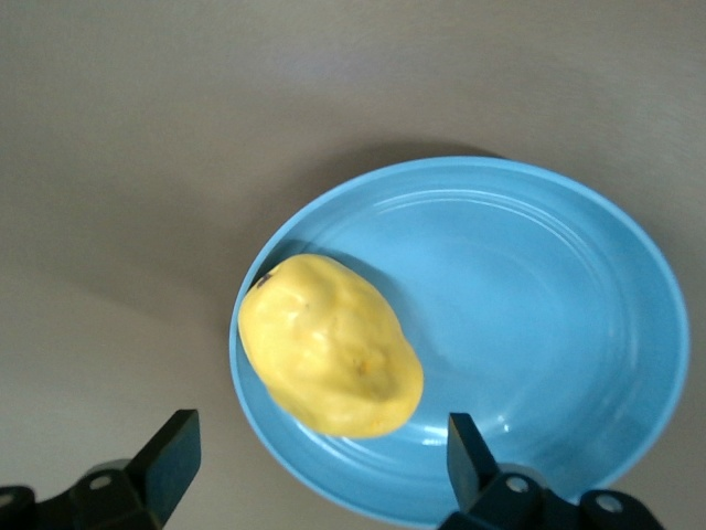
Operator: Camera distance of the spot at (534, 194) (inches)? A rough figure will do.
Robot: 7 inches
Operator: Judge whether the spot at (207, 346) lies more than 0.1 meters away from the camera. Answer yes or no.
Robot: Yes
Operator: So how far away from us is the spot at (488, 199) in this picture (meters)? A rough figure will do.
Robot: 0.18 meters
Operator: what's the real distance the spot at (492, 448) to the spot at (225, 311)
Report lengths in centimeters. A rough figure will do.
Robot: 16 centimeters
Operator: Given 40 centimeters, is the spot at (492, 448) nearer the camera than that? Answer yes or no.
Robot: Yes
